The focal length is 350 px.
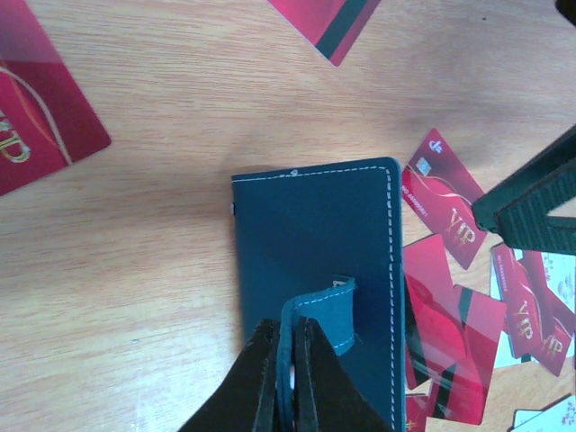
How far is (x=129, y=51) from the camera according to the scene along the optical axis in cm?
15.2

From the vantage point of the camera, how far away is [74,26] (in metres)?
0.14

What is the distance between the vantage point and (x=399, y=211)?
0.11 m

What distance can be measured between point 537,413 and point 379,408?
0.774 ft

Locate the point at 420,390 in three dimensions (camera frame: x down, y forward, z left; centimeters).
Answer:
(11.0, 21.8, -8.5)

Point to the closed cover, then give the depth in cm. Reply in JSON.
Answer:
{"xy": [315, 234], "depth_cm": 13.3}

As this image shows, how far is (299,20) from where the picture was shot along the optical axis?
7.39 inches

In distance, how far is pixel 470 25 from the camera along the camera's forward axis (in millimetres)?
245

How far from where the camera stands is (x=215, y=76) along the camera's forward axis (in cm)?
16.8

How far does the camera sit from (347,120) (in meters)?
0.20

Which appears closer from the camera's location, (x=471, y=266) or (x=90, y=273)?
(x=90, y=273)

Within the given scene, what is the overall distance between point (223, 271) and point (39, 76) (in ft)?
0.36

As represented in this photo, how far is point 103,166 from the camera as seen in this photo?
0.482 feet

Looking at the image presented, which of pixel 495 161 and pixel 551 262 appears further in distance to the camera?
pixel 551 262

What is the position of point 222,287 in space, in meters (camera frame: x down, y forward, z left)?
(0.035, 0.167, 0.030)

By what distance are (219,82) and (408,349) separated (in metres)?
0.19

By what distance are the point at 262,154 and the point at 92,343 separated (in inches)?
4.43

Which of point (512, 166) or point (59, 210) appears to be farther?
point (512, 166)
